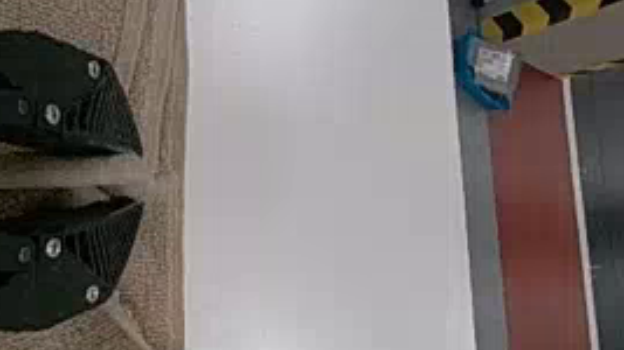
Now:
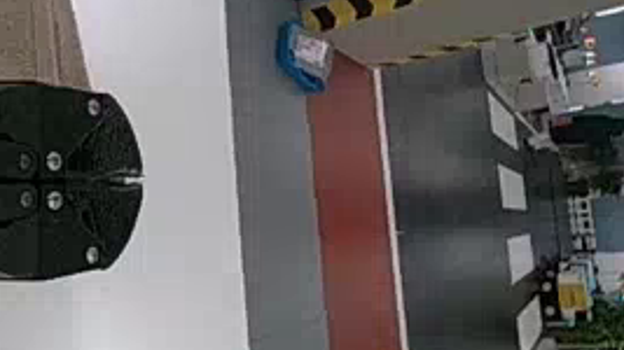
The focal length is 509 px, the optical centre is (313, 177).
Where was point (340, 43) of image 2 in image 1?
[527, 53]
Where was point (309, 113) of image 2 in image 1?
[491, 134]
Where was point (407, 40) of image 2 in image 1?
[611, 43]
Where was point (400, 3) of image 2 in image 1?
[609, 0]
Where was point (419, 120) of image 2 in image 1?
[617, 132]
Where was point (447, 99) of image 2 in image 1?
out of view
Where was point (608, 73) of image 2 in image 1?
out of view
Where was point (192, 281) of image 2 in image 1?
out of view
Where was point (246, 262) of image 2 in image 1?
hidden
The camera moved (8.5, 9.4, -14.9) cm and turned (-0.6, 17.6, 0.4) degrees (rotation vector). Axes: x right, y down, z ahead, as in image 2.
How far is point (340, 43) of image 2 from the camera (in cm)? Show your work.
Match in image 1: (527, 53)
Lens distortion: small
Without the rotation = (527, 53) rotated by (0.6, -17.6, -0.4) degrees = (359, 56)
Disparity in x = 359 − 340 = 19 px
Pixels from centre = 359 − 313 = 46 px
Depth = (focal length × move right − pixels from centre × move ahead) / disparity = (509 × 8.5 − 46 × (-14.9)) / 19 = (4326.5 − (-685.4)) / 19 = 5011.9 / 19 = 263.8 cm
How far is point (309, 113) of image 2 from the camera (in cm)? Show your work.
Match in image 1: (491, 134)
Lens distortion: small
Without the rotation = (491, 134) rotated by (0.6, -17.6, -0.4) degrees = (328, 130)
Disparity in x = 328 − 309 = 19 px
Pixels from centre = 328 − 313 = 15 px
Depth = (focal length × move right − pixels from centre × move ahead) / disparity = (509 × 8.5 − 15 × (-14.9)) / 19 = (4326.5 − (-223.5)) / 19 = 4550 / 19 = 239.5 cm
